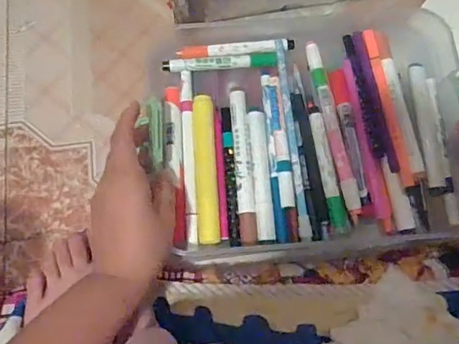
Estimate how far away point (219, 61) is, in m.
0.457
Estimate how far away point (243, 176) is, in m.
0.423
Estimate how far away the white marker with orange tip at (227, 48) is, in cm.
46.6
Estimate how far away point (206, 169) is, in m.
0.420
